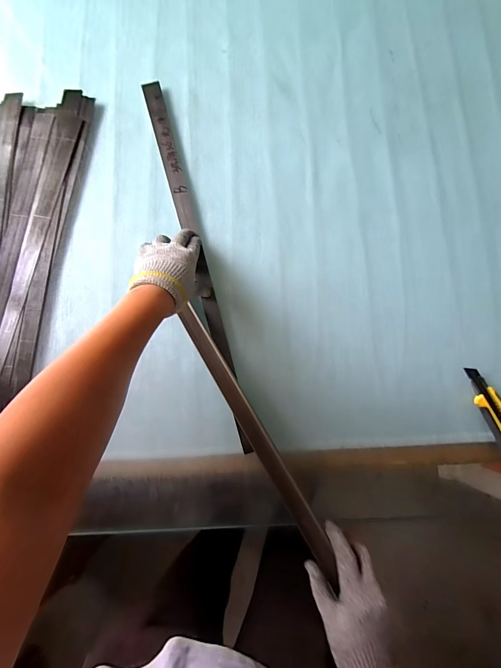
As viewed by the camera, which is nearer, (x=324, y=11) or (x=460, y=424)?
(x=460, y=424)

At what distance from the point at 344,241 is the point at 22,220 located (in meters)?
0.527

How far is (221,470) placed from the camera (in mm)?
437

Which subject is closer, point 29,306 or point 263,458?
point 263,458

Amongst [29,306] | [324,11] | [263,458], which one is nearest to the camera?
[263,458]

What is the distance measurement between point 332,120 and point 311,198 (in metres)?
0.162

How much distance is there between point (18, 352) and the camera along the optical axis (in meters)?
0.457

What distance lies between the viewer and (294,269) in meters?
0.496

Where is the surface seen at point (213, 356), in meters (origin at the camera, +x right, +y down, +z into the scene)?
(-0.055, 0.034, 0.456)

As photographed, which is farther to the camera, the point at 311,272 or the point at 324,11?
the point at 324,11

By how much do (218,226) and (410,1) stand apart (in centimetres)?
62.4

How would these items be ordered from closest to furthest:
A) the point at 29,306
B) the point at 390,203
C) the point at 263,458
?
1. the point at 263,458
2. the point at 29,306
3. the point at 390,203

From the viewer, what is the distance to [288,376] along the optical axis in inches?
18.41

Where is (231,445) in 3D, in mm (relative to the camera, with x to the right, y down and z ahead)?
(-28, 162, 443)

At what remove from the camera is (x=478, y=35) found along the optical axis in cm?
60.5

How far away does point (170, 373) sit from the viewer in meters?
0.464

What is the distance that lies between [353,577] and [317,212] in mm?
509

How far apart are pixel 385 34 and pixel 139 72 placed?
0.476 m

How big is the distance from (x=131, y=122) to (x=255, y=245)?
32.1 cm

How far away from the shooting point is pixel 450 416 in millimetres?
459

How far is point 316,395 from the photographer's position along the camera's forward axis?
466 mm

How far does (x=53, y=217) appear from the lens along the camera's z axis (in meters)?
0.501

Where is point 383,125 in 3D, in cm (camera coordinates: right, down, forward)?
(24.1, -37.7, 55.2)
